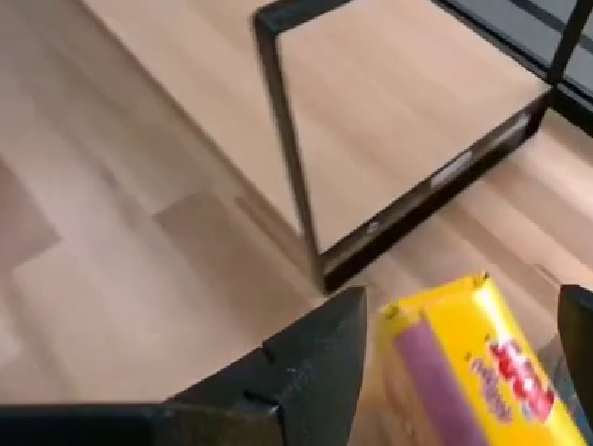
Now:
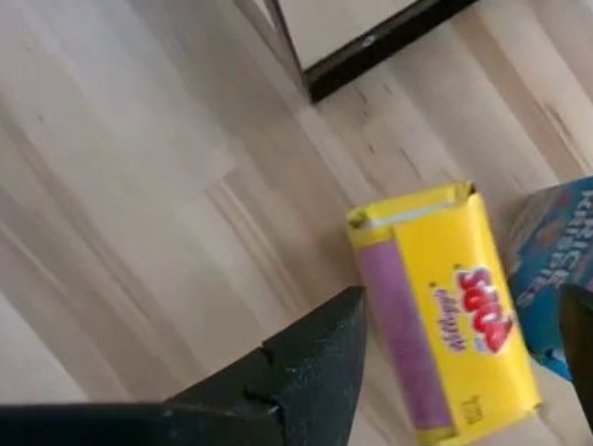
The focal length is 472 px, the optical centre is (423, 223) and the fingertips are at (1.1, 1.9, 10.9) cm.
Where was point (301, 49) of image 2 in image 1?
[318, 239]
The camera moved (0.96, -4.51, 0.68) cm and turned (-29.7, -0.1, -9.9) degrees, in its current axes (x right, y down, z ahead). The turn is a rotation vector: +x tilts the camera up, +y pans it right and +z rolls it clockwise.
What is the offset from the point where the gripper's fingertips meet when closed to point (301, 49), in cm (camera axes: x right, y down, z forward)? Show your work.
In image 1: (318, 239)
Lens distortion: small
Corrected for the turn = (318, 239) rotated by (29.7, 0.1, 9.9) degrees = (326, -47)
Disparity in y = -47 - 49 = -96 px
Pixels from centre = -47 - 223 = -270 px
Depth = (focal length * move down - pixels from centre * move ahead) / disparity = (472 * (-4.51) - (-270) * 0.68) / (-96) = (-2128.72 - (-183.6)) / (-96) = -1945.12 / (-96) = 20.3 cm
Right of the camera = (x - centre x) * depth / focal length = (301 - 423) * 20.3 / 472 = -5.2 cm
Down from the camera = (y - centre y) * depth / focal length = (49 - 223) * 20.3 / 472 = -7.5 cm
Offset = (right, down, depth) - fingertips = (-5.2, -7.5, 20.3) - (1.1, 1.9, 10.9) = (-6.3, -9.4, 9.4) cm
Is that point where the fingertips would close? no
